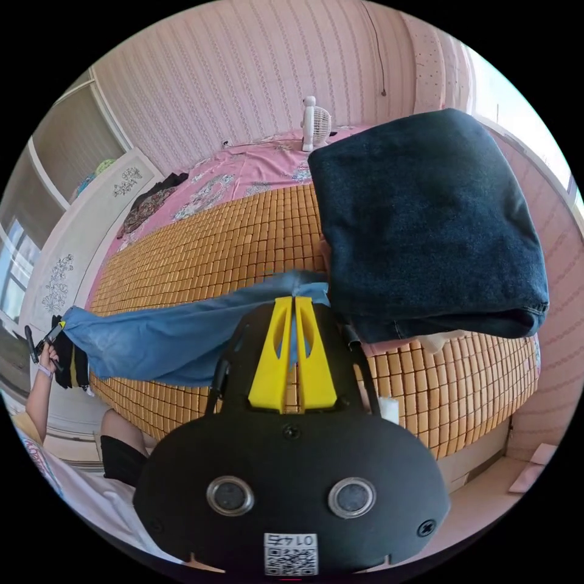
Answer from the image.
the spot at pixel (365, 339) vs the spot at pixel (404, 359), which is further away
a. the spot at pixel (365, 339)
b. the spot at pixel (404, 359)
b
I need to know which of the spot at pixel (158, 179) and the spot at pixel (438, 342) is farther from the camera.
a. the spot at pixel (158, 179)
b. the spot at pixel (438, 342)
a
How far back from the lens is the spot at pixel (401, 295)?
a. 68 mm
b. 141 mm
b
Which of the spot at pixel (194, 241) and the spot at pixel (413, 306) is the camera farther from?
a. the spot at pixel (194, 241)
b. the spot at pixel (413, 306)
a
